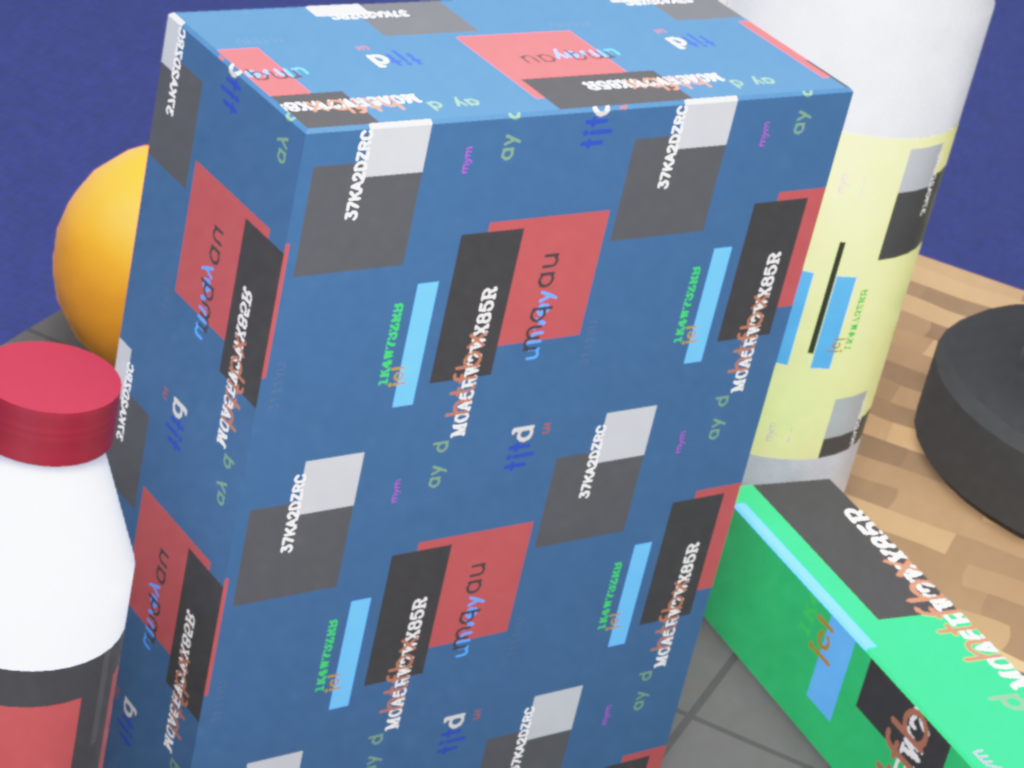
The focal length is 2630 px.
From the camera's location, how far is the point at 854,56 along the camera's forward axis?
2.456 ft

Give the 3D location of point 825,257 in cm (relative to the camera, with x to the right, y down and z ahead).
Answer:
(9.3, -3.7, 77.9)

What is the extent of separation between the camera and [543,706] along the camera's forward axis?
2.216 ft

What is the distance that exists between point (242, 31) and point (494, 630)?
166mm

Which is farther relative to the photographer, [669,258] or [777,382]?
[777,382]

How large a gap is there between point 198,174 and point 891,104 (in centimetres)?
25.6

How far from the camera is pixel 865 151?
76.3 cm

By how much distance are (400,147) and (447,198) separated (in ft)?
0.066

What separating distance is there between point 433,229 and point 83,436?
0.088 meters

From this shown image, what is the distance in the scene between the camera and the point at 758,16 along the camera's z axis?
2.498ft

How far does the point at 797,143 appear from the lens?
62.1 cm

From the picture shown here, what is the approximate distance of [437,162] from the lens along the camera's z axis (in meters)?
0.560

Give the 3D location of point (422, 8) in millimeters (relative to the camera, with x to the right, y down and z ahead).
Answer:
(-21, -87, 611)

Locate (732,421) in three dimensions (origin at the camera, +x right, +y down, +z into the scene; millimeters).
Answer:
(55, 9, 660)

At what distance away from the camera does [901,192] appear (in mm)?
775

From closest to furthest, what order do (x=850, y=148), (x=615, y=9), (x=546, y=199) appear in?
(x=546, y=199) → (x=615, y=9) → (x=850, y=148)

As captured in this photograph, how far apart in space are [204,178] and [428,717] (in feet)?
0.515

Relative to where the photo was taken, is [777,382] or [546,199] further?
[777,382]

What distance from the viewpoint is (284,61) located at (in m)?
0.566

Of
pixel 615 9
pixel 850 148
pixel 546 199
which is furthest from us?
pixel 850 148

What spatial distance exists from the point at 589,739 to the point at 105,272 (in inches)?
8.98

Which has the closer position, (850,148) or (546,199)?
(546,199)

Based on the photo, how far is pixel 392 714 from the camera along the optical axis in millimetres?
643
